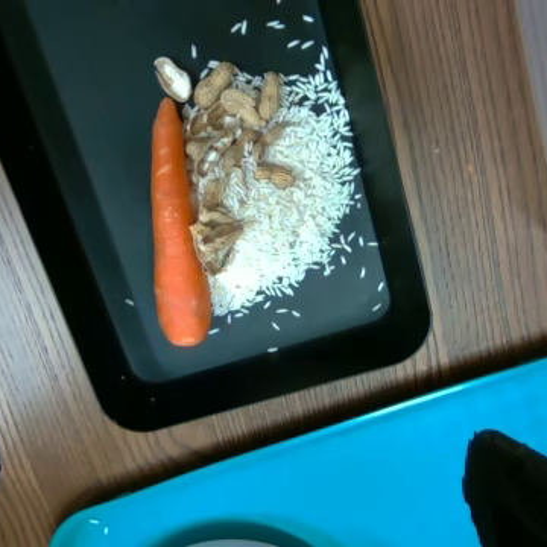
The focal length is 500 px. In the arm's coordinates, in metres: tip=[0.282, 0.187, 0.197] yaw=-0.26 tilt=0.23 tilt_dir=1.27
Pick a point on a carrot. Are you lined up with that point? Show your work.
Carrot: at (181, 289)
Spot straight below the gripper: (228, 264)
Offset right in the picture ≈ -0.025 m
Offset up in the picture ≈ -0.014 m
Picture right, in the arm's axes = (cos(yaw), sin(yaw)) = (cos(-0.26), sin(-0.26)) = (0.966, -0.257)
Picture up, in the arm's axes = (-sin(yaw), cos(yaw)) = (0.257, 0.966)
Move = offset right * picture right + offset up * picture up = -0.025 * (0.966, -0.257) + (-0.014) * (0.257, 0.966) = (-0.028, -0.007) m
New position = tip + move = (0.282, 0.187) + (-0.028, -0.007) = (0.254, 0.180) m
Length of the move = sqrt((-0.028)^2 + (-0.007)^2) = 0.029 m
Lined up (within 0.02 m)? 0.029 >= 0.02, so no
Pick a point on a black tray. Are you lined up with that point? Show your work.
Black tray: at (56, 55)
Spot straight below the gripper: (228, 264)
Offset right in the picture ≈ -0.094 m
Offset up in the picture ≈ 0.109 m
Picture right, in the arm's axes = (cos(yaw), sin(yaw)) = (cos(-0.26), sin(-0.26)) = (0.966, -0.257)
Picture up, in the arm's axes = (-sin(yaw), cos(yaw)) = (0.257, 0.966)
Move = offset right * picture right + offset up * picture up = -0.094 * (0.966, -0.257) + 0.109 * (0.257, 0.966) = (-0.063, 0.129) m
New position = tip + move = (0.282, 0.187) + (-0.063, 0.129) = (0.219, 0.316) m
Length of the move = sqrt((-0.063)^2 + 0.129^2) = 0.144 m
Lined up (within 0.02 m)? 0.144 >= 0.02, so no
